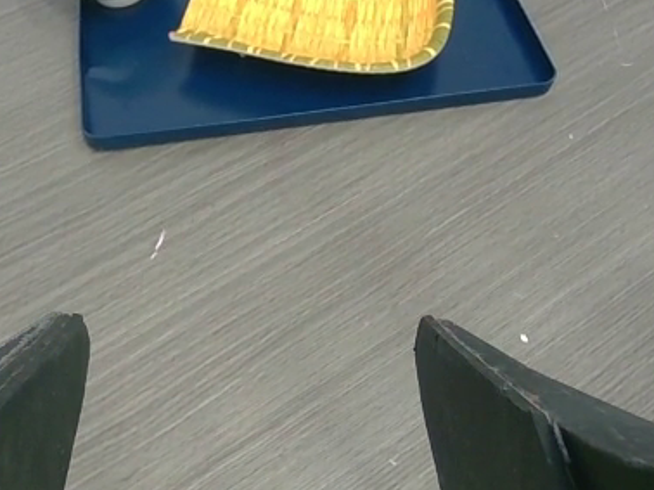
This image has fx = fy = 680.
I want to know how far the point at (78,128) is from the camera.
Roughly 49.7 cm.

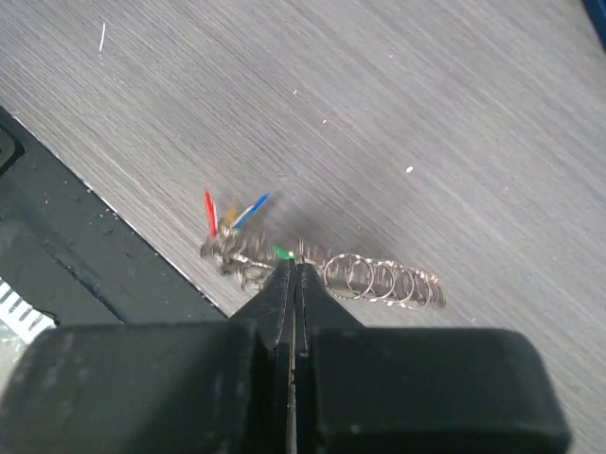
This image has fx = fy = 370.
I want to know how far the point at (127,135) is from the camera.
Roughly 30.7 cm.

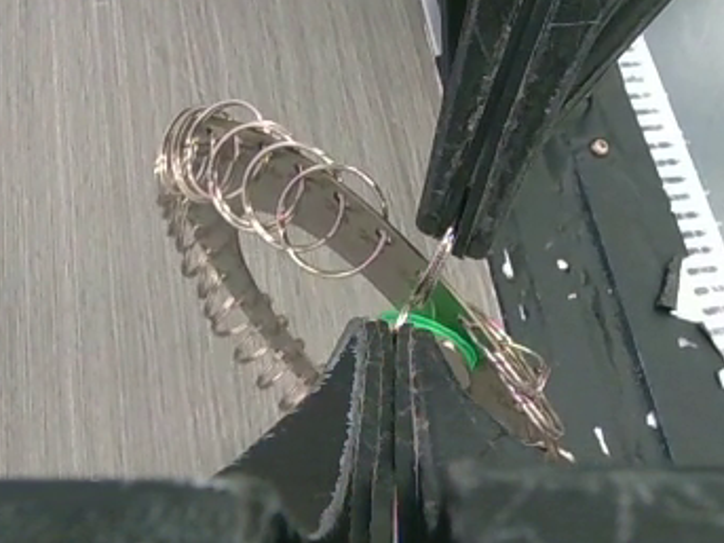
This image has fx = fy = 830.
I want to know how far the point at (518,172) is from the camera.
Roughly 13.2 cm.

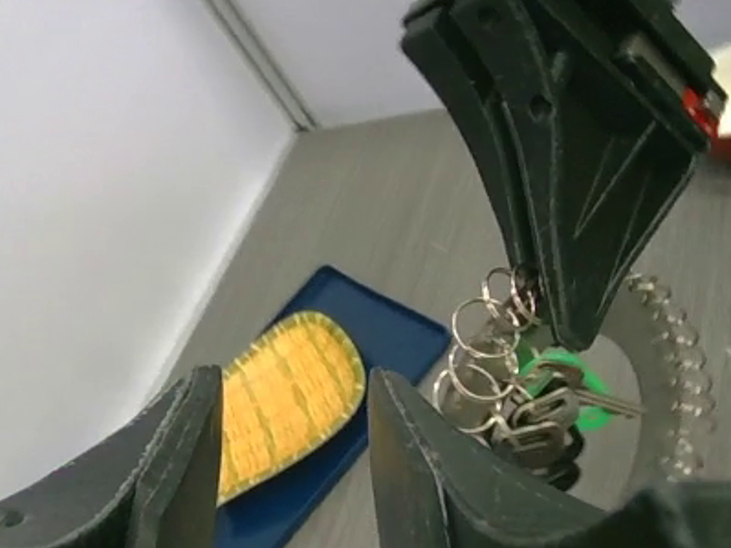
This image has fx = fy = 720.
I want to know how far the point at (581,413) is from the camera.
Roughly 25.0 cm.

